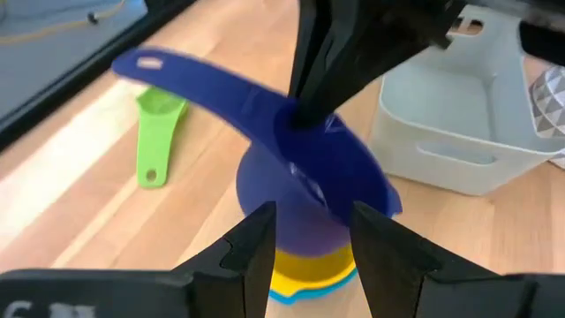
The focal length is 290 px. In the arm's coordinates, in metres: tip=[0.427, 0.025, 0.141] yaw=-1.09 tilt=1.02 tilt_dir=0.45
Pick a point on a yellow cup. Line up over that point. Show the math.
Yellow cup: at (305, 265)
Where the gripper would land: (304, 244)
Error right in the image: about 0.006 m
Error up in the image: about 0.007 m (measured in the arm's xy plane; from this camera angle, the point appears below the landing spot)
Image right, in the arm's axes = (cos(yaw), sin(yaw)) = (cos(-1.09), sin(-1.09)) = (0.462, -0.887)
Image up, in the arm's axes = (-sin(yaw), cos(yaw)) = (0.887, 0.462)
Move = error right * image right + error up * image up = 0.006 * (0.462, -0.887) + 0.007 * (0.887, 0.462) = (0.009, -0.002) m
New position = tip + move = (0.427, 0.025) + (0.009, -0.002) = (0.436, 0.023) m
Length of the move = sqrt(0.009^2 + (-0.002)^2) = 0.009 m
Already lined up (within 0.02 m)? 0.009 < 0.02, so yes
